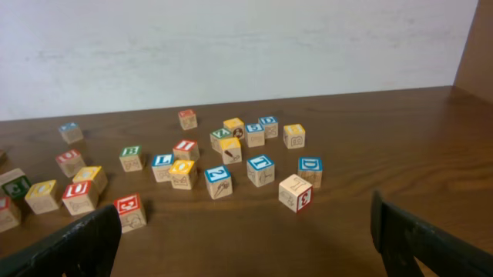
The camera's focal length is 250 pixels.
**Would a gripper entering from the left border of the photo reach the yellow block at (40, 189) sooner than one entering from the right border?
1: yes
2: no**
1

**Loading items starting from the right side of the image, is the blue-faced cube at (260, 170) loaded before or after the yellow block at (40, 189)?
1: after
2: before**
2

